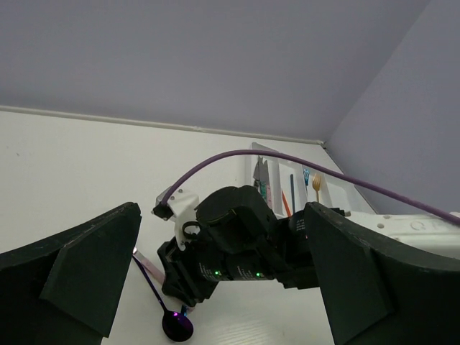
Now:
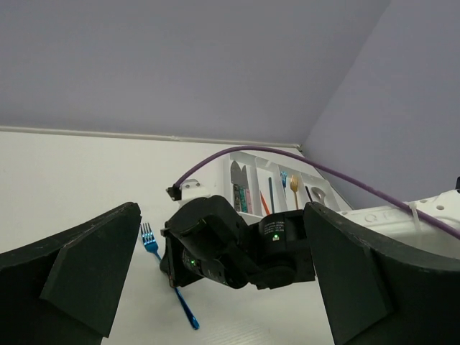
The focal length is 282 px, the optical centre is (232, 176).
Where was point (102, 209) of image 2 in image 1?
[122, 197]
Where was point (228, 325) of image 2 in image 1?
[242, 325]
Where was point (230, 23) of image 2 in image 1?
[262, 11]
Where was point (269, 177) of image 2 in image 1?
[291, 174]
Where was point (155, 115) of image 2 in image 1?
[179, 104]
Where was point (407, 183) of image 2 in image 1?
[438, 190]
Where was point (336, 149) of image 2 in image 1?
[362, 149]
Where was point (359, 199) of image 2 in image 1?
[383, 203]
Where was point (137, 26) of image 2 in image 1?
[166, 12]
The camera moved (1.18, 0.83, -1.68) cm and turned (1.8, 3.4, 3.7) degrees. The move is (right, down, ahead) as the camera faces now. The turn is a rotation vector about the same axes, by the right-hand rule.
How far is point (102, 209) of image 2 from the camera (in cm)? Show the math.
Same point in image 1: (122, 197)
Lens distortion: small
With the camera's turn undone = (122, 197) rotated by (-1.8, -3.4, -3.7) degrees = (104, 214)
Disparity in y = 214 - 209 = 5 px, too small to triangulate
Estimated depth ≈ 54.9 cm
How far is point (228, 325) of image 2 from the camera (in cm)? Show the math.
Same point in image 1: (242, 325)
Lens distortion: small
With the camera's turn undone = (242, 325) rotated by (-1.8, -3.4, -3.7) degrees = (235, 336)
Disparity in y = 336 - 325 = 11 px
Pixels from centre = 336 - 176 = 160 px
Depth = (focal length × move down - pixels from centre × move ahead) / disparity = (282 × 0.83 - 160 × (-1.68)) / 11 = (234.06 - (-268.8)) / 11 = 502.86 / 11 = 45.7 cm
